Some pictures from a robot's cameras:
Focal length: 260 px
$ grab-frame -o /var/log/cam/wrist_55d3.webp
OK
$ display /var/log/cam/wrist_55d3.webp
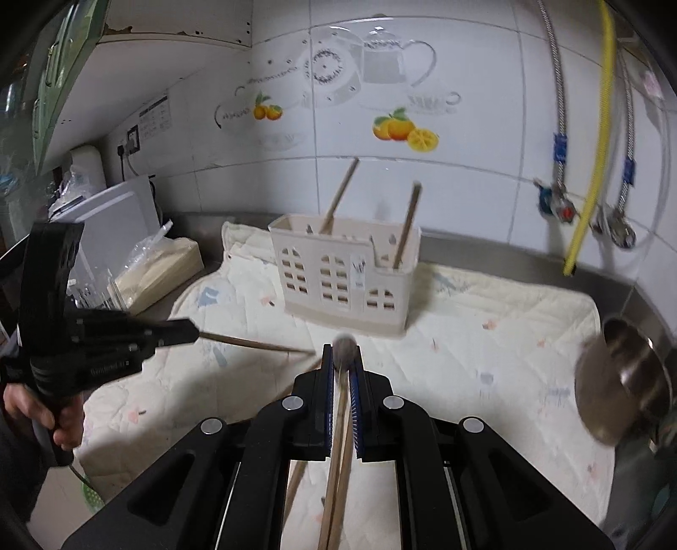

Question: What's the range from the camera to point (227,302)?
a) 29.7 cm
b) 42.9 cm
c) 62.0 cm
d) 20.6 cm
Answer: b) 42.9 cm

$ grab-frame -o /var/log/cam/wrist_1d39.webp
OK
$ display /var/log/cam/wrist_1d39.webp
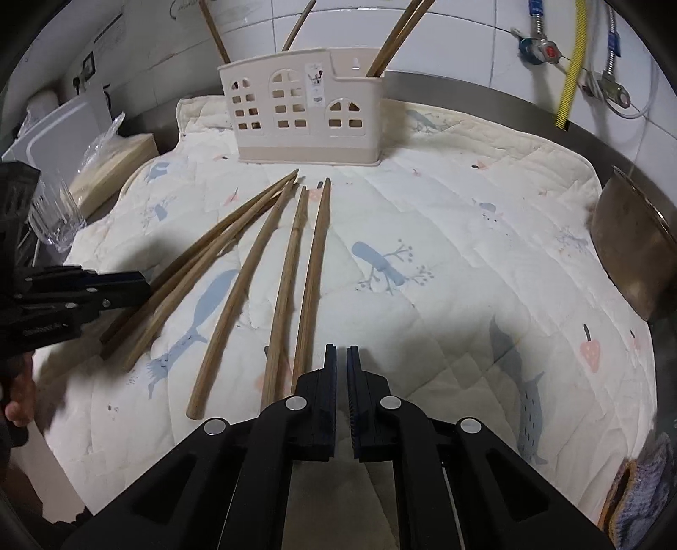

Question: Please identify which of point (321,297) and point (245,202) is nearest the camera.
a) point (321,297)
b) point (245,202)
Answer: a) point (321,297)

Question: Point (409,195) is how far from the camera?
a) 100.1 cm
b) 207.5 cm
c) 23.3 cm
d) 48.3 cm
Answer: c) 23.3 cm

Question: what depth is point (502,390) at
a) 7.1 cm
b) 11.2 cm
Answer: b) 11.2 cm

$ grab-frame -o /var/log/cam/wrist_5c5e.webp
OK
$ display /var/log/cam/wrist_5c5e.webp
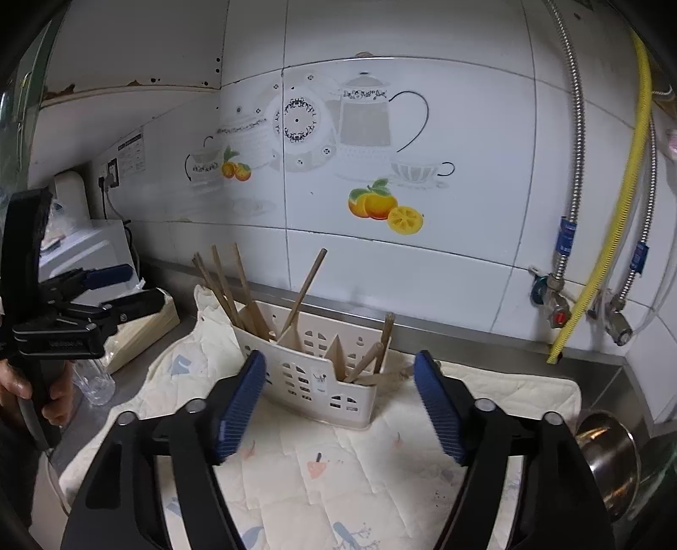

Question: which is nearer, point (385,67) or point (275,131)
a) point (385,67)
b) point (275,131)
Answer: a) point (385,67)

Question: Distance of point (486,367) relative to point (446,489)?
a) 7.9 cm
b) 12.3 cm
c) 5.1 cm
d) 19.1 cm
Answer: d) 19.1 cm

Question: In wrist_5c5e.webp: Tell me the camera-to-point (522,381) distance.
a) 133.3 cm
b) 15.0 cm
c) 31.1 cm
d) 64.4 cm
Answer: c) 31.1 cm

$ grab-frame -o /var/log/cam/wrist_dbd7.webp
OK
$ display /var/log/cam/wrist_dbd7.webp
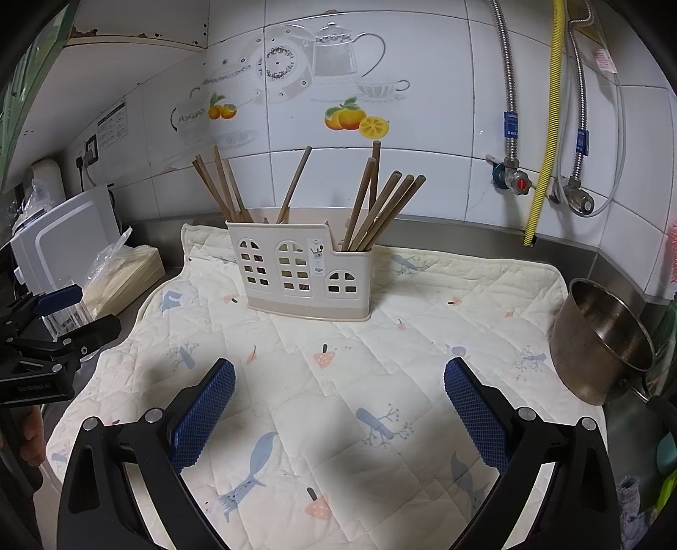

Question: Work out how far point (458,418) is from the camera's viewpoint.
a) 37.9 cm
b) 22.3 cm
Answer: b) 22.3 cm

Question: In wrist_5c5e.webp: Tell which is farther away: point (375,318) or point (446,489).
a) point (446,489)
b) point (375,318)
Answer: b) point (375,318)

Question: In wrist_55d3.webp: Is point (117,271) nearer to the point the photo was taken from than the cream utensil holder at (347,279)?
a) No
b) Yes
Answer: a) No

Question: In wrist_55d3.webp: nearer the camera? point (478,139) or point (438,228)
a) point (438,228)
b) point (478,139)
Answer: b) point (478,139)

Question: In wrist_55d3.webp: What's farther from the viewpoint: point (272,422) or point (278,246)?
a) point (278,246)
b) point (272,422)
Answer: a) point (278,246)

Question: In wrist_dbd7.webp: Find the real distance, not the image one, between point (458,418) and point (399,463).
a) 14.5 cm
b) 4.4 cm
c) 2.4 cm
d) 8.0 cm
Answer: d) 8.0 cm

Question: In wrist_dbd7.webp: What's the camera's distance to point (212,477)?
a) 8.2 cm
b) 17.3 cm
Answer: b) 17.3 cm

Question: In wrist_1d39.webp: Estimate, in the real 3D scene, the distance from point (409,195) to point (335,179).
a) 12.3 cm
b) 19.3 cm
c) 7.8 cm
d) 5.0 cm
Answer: c) 7.8 cm

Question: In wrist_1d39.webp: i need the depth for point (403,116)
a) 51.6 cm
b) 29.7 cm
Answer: b) 29.7 cm

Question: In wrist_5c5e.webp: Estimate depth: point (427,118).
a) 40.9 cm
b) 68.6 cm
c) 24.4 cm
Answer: c) 24.4 cm

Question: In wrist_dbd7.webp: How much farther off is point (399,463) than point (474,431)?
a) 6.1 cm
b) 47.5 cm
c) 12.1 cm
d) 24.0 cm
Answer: c) 12.1 cm

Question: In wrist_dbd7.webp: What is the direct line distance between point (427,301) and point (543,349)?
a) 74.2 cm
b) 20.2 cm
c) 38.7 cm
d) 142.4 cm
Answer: b) 20.2 cm

